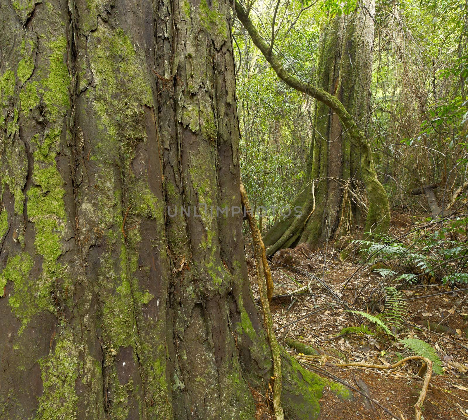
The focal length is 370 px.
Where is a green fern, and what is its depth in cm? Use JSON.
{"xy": [374, 320], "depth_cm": 246.9}
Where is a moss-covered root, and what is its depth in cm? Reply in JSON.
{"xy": [300, 347], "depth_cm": 238.0}
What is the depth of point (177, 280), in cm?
148.1
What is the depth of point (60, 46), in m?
1.29
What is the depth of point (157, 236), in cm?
142.2
